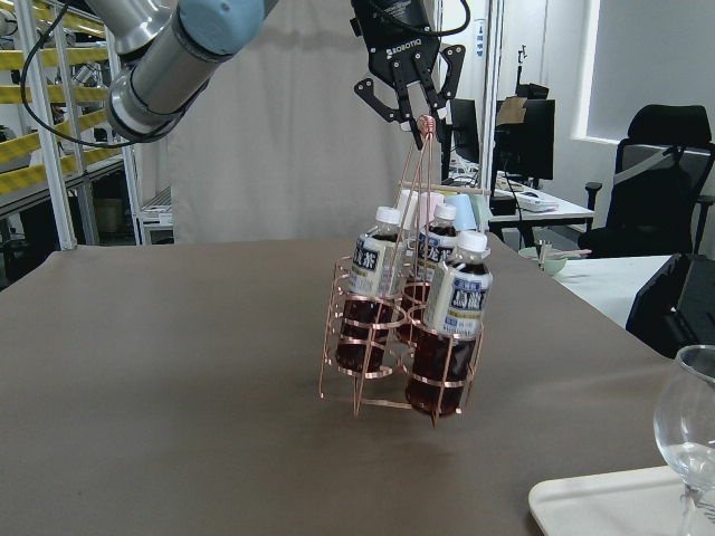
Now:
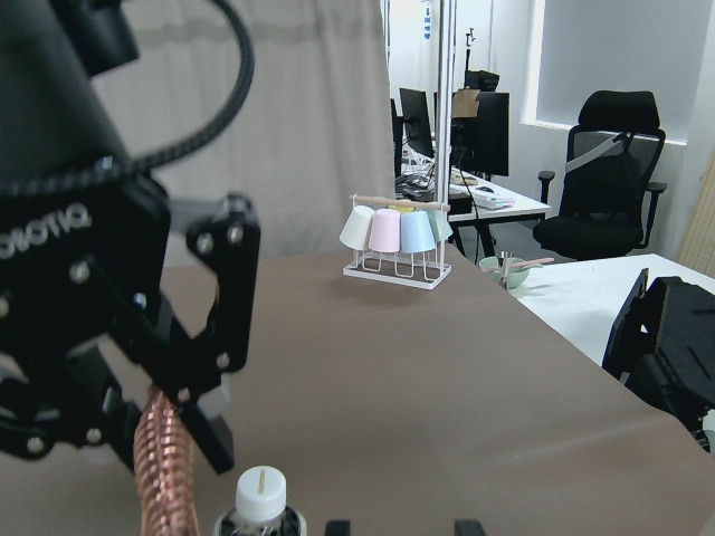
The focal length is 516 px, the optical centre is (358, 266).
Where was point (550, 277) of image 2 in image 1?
[587, 269]
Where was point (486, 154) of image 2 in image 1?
[531, 158]
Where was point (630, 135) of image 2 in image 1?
[681, 149]
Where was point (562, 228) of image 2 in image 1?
[608, 238]
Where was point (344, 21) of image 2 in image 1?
hidden
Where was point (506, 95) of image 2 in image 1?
[552, 102]
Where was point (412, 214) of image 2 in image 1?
[456, 197]
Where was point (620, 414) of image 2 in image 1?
[637, 362]
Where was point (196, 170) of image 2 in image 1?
[258, 163]
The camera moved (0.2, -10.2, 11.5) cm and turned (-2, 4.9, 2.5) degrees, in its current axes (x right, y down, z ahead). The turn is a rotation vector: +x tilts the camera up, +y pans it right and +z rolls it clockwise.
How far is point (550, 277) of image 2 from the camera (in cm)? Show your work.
In image 1: (587, 269)
Lens distortion: small
Corrected for the turn = (587, 269) rotated by (2, -4.9, -2.5) degrees = (536, 242)
Shift in y = 242 − 277 = -35 px
Pixels from centre = 242 − 266 = -24 px
Depth = (focal length × move down − pixels from centre × move ahead) ÷ shift = (516 × (-10.2) − (-24) × 11.5) ÷ (-35) = (-5263.2 − (-276)) ÷ (-35) = -4987.2 ÷ (-35) = 142.5 cm
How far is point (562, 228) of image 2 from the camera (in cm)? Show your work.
In image 1: (608, 238)
Lens distortion: small
Corrected for the turn = (608, 238) rotated by (2, -4.9, -2.5) degrees = (554, 212)
Shift in y = 212 − 228 = -16 px
Pixels from centre = 212 − 266 = -54 px
Depth = (focal length × move down − pixels from centre × move ahead) ÷ shift = (516 × (-10.2) − (-54) × 11.5) ÷ (-16) = (-5263.2 − (-621)) ÷ (-16) = -4642.2 ÷ (-16) = 290.1 cm
